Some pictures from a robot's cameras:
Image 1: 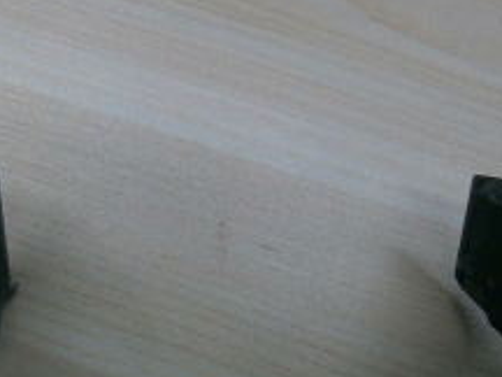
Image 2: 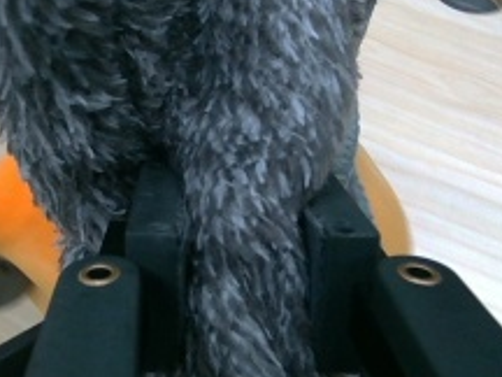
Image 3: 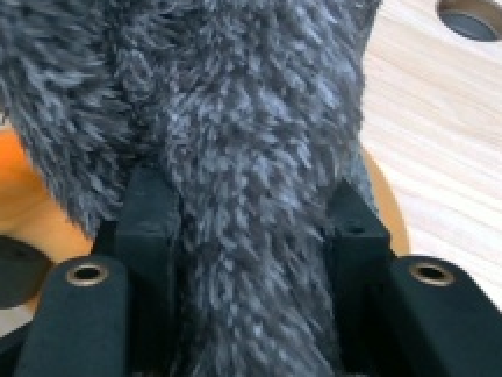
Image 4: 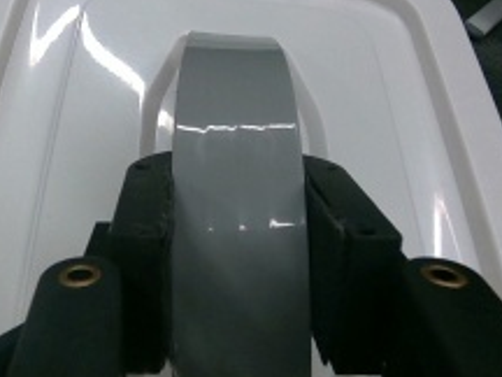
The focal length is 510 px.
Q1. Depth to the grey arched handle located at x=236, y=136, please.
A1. 0.100 meters

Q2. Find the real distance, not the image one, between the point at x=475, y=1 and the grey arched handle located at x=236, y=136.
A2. 1.859 meters

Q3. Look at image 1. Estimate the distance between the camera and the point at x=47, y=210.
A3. 0.102 meters

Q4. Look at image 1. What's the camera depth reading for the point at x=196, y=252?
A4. 0.103 meters

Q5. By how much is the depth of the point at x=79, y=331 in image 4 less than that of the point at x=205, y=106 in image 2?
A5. 0.023 meters

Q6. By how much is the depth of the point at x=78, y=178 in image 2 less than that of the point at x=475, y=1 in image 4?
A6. 1.621 meters

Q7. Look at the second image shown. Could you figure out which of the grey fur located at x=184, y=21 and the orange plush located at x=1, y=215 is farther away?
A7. The orange plush

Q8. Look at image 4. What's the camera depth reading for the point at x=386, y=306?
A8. 0.081 meters

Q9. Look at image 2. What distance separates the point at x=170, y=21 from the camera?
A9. 0.081 meters

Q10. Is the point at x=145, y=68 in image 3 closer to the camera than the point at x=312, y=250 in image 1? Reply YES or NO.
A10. YES

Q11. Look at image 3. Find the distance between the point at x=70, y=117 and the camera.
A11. 0.083 meters

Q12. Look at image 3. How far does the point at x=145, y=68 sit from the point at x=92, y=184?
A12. 0.023 meters

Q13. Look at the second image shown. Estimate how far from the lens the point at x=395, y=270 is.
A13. 0.073 meters

